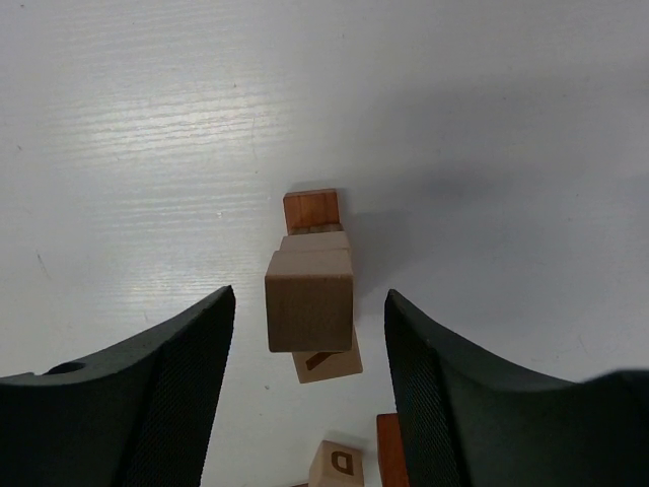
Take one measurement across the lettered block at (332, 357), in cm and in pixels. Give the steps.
Real size ≈ 3.0 cm
Endpoints: (295, 367), (359, 351)
Size in the image = sqrt((359 - 295)^2 + (367 - 351)^2) = 66 px
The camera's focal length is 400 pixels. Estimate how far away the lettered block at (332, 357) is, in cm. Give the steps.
Distance = focal length * real size / size in the image = 400 * 3.0 / 66 = 18.2 cm
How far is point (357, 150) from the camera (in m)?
0.225
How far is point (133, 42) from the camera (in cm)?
20.9
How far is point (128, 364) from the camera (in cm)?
7.6
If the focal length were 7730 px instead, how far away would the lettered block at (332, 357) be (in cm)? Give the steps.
Distance = focal length * real size / size in the image = 7730 * 3.0 / 66 = 351.4 cm
